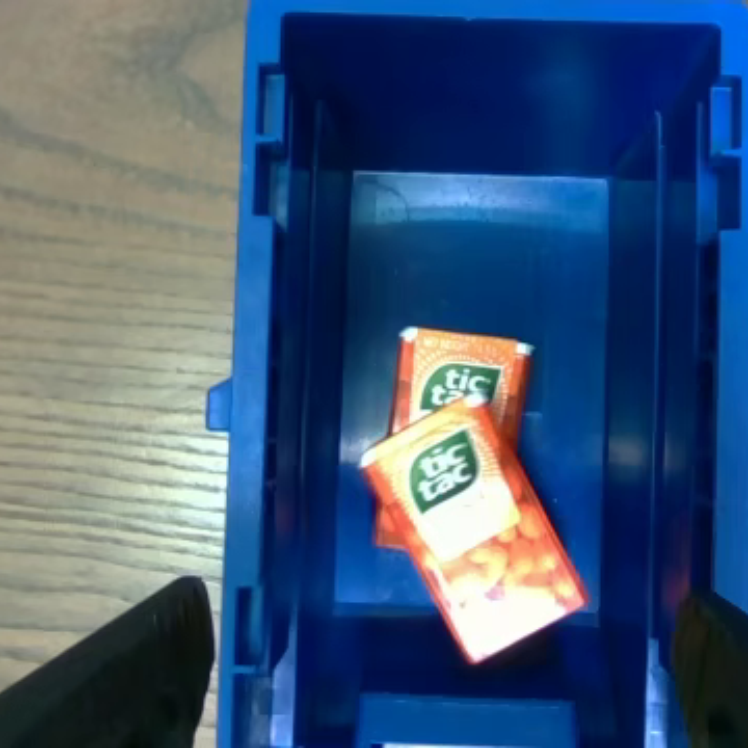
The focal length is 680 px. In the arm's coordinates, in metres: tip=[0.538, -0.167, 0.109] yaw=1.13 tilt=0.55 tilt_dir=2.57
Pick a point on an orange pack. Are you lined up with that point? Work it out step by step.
Orange pack: at (453, 491)
Where the gripper would land: (425, 544)
Offset right in the image ≈ 0.007 m
Offset up in the image ≈ 0.013 m
Image right, in the arm's axes = (cos(yaw), sin(yaw)) = (cos(1.13), sin(1.13)) = (0.427, 0.904)
Image up, in the arm's axes = (-sin(yaw), cos(yaw)) = (-0.904, 0.427)
Move = offset right × image right + offset up × image up = 0.007 × (0.427, 0.904) + 0.013 × (-0.904, 0.427) = (-0.009, 0.012) m
Target = tip + move = (0.538, -0.167) + (-0.009, 0.012) = (0.529, -0.155) m
Distance to move = √((-0.009)² + 0.012²) = 0.015 m
Lined up (within 0.02 m)? 0.015 < 0.02, so yes
